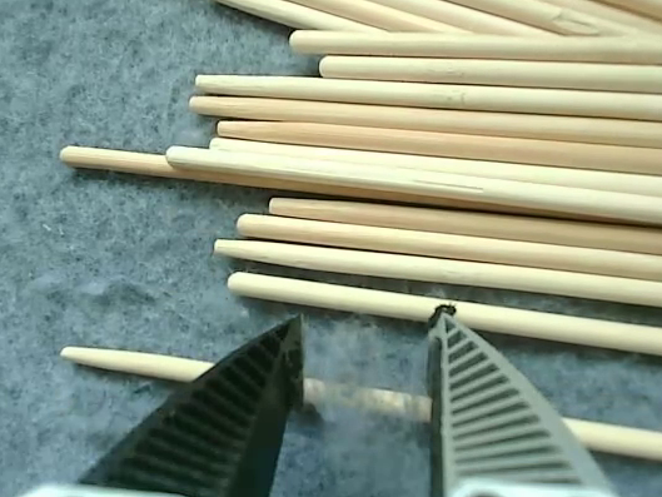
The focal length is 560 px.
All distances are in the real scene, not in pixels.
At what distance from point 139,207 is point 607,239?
11.5 centimetres

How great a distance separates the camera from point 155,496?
0.255 feet

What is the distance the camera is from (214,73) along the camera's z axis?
0.496 ft

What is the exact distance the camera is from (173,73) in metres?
0.153

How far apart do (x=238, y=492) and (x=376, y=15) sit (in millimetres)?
111

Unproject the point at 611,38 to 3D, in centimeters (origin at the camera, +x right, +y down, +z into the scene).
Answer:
(6.1, -4.6, 12.6)

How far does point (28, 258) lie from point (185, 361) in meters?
0.055

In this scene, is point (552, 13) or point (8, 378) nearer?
point (552, 13)

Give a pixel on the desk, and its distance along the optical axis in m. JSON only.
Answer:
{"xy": [30, 73], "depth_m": 0.162}

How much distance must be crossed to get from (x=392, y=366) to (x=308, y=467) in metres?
0.032

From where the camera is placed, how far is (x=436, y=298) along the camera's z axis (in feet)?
0.435

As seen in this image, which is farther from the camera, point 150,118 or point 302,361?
point 150,118

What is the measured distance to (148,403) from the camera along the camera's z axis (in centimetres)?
14.5

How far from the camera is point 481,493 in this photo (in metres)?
0.069

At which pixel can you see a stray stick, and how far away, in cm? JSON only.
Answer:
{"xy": [129, 362], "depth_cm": 14.5}

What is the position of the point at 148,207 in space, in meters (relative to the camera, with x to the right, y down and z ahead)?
(-0.049, -0.011, 0.151)

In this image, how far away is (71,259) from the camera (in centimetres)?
15.3

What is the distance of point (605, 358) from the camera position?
12.6 centimetres
